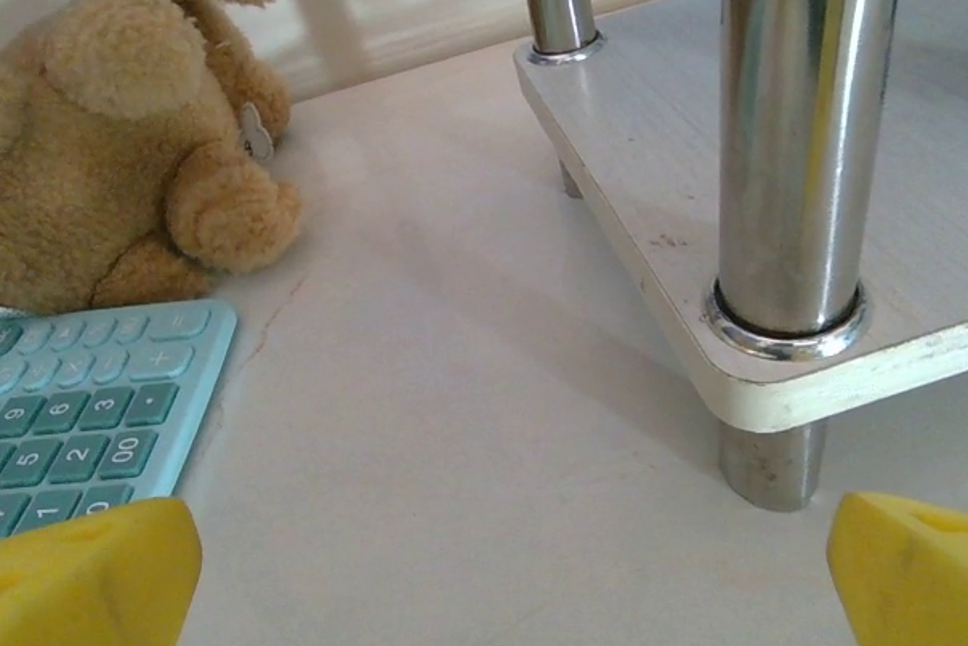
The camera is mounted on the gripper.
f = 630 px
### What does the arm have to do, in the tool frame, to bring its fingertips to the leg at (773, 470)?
Right 2.5in, then down 1.3in, then forward 2.0in

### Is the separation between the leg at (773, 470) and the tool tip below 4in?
Yes

